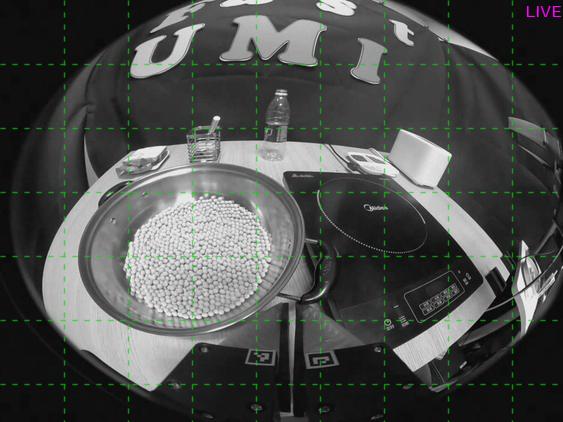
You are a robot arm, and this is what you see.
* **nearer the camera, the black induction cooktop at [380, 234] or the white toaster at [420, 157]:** black induction cooktop
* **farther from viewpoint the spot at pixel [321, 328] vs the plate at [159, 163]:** plate at [159, 163]
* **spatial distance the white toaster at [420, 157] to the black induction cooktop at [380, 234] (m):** 0.437
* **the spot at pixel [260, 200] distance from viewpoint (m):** 0.267
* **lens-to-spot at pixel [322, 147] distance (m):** 0.684
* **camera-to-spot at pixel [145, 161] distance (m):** 0.378
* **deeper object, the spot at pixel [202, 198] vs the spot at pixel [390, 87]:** spot at pixel [390, 87]
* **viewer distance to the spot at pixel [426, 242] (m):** 0.230
